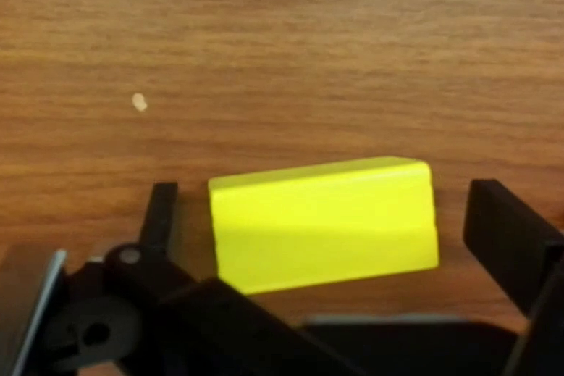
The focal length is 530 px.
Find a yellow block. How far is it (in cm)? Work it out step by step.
Pixel: (327, 222)
Endpoints: (215, 237), (434, 210)
Span in pixels = sqrt((434 - 215)**2 + (237 - 210)**2) = 221 px
True span ~ 6.7 cm
Depth = focal length * true span / span in pixels = 530 * 6.7 / 221 = 16.1 cm
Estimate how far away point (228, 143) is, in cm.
18.0
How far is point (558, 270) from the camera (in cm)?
10.2
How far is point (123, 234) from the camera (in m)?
0.18
